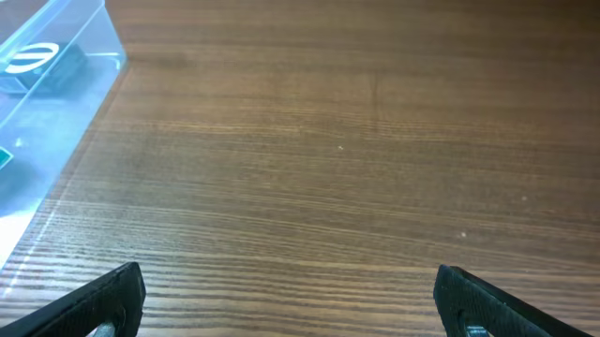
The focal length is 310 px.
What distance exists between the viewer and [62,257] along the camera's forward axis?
0.215 metres

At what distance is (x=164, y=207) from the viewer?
24.0 cm

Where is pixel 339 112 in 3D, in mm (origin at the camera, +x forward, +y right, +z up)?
(305, 43, 55)

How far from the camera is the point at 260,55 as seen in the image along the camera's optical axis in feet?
1.203

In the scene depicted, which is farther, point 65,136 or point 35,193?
point 65,136

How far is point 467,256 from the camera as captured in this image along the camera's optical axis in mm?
212

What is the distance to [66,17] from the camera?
25.5cm

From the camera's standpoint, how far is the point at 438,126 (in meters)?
0.291

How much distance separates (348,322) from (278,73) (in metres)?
0.262

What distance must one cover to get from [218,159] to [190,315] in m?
0.128

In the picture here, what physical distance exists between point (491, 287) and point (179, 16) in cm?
48.5

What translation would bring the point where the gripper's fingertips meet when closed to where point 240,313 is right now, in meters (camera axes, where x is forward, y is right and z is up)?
(0.097, -0.036, -0.058)

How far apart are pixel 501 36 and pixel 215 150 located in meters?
0.388

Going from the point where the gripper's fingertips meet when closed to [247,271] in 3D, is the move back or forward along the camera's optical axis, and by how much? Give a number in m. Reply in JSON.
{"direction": "forward", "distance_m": 0.113}

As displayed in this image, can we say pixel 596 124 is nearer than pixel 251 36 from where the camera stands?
Yes

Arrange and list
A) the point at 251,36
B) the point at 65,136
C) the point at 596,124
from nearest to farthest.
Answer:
the point at 65,136
the point at 596,124
the point at 251,36

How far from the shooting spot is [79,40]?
0.274 m

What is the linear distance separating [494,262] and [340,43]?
0.964 feet

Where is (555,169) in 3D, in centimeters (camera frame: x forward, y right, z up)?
(25.8, 22.1, -0.2)

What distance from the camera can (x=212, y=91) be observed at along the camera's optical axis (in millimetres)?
328

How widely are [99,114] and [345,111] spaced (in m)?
0.249

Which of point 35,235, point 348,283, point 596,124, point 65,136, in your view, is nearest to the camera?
point 348,283

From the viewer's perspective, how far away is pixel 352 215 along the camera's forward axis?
0.767 feet

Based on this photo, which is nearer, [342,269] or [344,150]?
[342,269]

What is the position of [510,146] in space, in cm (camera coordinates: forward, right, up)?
(27.5, 19.4, 1.9)

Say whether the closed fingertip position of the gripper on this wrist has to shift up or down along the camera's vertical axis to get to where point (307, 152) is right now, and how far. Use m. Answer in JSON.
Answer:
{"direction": "up", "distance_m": 0.048}

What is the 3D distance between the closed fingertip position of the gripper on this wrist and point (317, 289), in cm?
11.6
